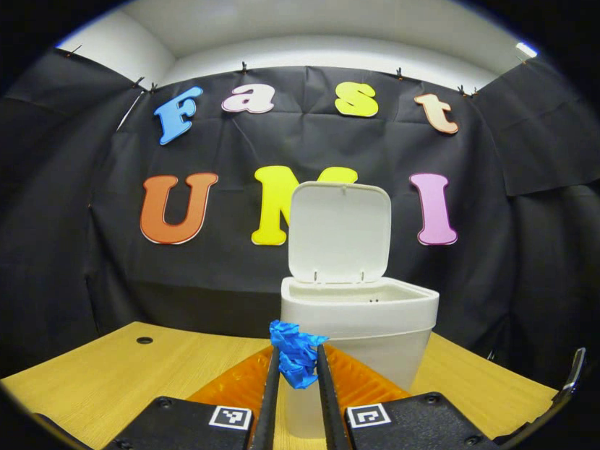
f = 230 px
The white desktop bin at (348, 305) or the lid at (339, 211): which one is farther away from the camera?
I'd go with the lid.
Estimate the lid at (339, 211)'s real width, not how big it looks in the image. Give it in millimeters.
177 mm wide.
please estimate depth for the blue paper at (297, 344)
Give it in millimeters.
Roughly 142 mm from the viewpoint.
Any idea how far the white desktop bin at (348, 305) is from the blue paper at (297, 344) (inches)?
Straight line: 3.1 in.
